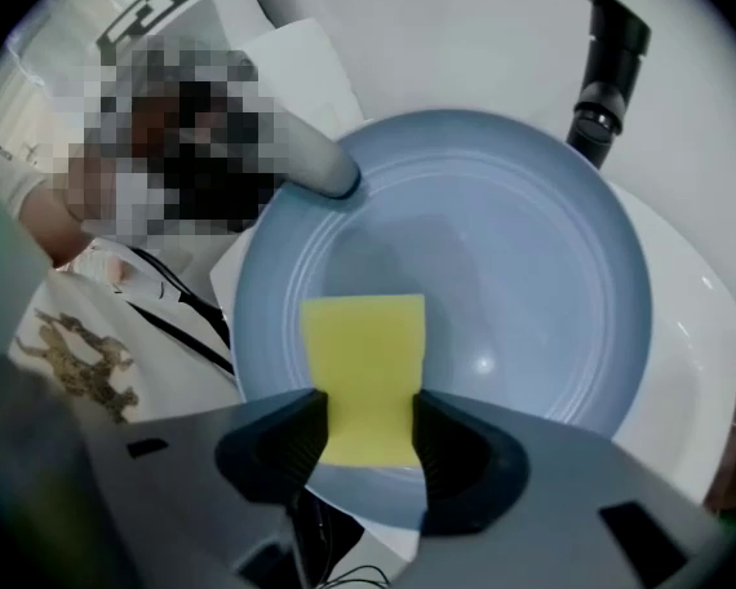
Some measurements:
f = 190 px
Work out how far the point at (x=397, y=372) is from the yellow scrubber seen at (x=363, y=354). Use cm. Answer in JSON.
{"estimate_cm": 1.9}

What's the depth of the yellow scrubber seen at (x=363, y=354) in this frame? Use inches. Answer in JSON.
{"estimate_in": 3.6}

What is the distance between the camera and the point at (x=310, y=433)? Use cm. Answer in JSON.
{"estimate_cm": 7.4}

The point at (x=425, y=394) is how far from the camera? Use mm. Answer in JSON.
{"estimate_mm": 86}

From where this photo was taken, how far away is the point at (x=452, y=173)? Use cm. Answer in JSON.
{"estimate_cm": 11.0}

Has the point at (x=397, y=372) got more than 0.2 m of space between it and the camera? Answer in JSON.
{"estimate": false}

